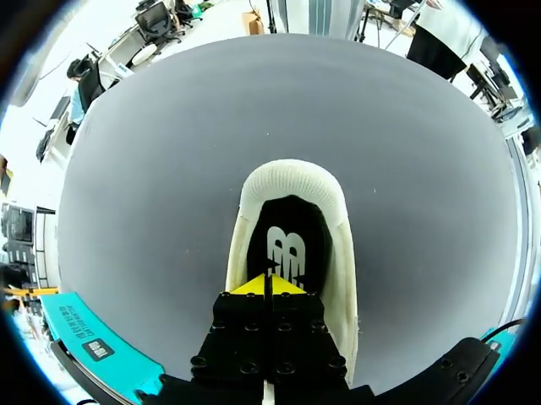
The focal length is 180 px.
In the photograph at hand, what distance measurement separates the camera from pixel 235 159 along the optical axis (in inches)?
7.88

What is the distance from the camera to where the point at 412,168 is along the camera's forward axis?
17.1 centimetres

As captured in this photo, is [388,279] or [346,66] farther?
[346,66]

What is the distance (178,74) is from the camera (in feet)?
0.840

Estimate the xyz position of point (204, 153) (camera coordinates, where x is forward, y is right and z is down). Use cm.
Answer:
(20.7, -8.0, -6.6)

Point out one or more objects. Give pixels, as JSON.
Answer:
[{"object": "white shoe", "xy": [292, 190]}, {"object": "smooth black insole", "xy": [287, 232]}]

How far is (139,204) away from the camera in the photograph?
0.687 feet

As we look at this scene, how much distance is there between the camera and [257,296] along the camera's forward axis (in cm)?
7.8

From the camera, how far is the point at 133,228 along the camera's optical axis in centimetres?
20.5

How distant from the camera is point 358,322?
150 mm

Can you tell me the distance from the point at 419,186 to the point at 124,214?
0.420m

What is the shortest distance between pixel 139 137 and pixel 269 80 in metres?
0.238

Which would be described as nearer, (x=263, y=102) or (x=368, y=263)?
(x=368, y=263)

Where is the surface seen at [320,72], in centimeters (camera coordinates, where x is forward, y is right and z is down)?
(21.2, 8.1, -21.1)

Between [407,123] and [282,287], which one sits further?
[407,123]

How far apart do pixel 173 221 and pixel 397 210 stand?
0.266 m

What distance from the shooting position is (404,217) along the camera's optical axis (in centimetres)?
16.4

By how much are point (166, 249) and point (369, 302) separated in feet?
0.809
